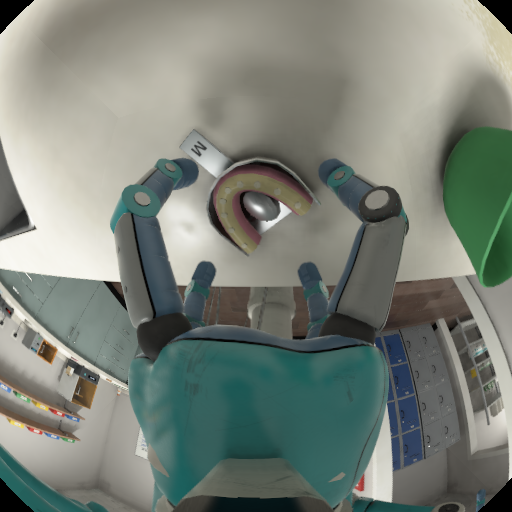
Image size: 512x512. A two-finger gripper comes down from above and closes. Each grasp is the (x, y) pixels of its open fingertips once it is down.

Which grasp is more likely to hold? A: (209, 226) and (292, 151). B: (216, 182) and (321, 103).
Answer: A

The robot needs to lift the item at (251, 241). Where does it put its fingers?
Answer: [[215, 232], [301, 159]]

